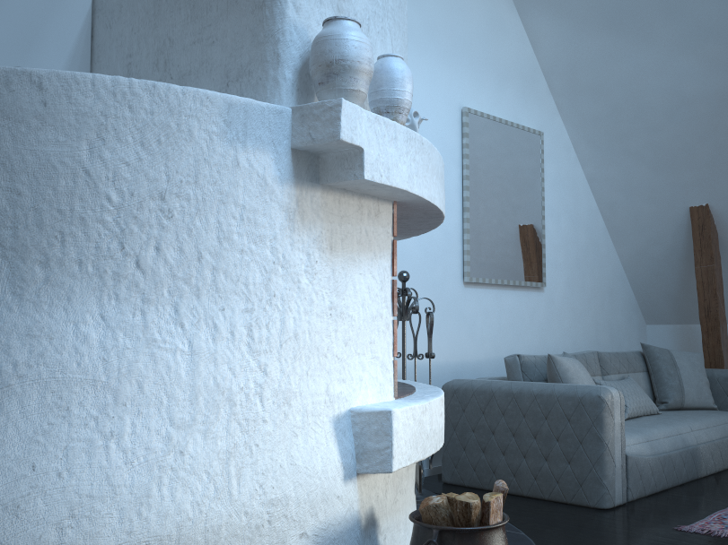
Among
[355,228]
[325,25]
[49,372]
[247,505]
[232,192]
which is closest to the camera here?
[49,372]

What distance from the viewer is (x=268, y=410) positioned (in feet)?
7.53

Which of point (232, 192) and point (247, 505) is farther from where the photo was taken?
point (232, 192)

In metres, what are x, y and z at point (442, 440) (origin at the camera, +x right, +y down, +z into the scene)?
(0.30, 0.65, 3.04)

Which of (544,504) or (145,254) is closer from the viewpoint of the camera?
(145,254)

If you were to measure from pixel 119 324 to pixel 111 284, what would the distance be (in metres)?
0.11

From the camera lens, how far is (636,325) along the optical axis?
7028 millimetres

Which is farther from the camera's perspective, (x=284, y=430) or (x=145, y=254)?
(x=284, y=430)

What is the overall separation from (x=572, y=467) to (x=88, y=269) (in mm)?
2844

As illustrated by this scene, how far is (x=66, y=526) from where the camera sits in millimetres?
1812

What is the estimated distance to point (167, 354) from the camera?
2.13 metres

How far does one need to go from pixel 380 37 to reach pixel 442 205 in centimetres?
68

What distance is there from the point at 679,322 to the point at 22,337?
6.13 meters

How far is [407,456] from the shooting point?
2629 millimetres

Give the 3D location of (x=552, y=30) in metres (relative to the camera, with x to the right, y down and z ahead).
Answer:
(1.40, -1.80, 5.85)

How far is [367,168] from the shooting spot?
247 cm

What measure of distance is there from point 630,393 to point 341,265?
3.11m

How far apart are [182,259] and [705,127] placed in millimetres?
4655

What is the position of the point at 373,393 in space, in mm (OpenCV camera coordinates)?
(34, 415, 2718)

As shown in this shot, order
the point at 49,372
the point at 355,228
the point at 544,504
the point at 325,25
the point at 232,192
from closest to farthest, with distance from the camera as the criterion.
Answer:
the point at 49,372 < the point at 232,192 < the point at 325,25 < the point at 355,228 < the point at 544,504

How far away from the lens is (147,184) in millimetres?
2183

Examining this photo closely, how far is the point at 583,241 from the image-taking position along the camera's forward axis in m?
6.44

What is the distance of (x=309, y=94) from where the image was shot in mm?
2564
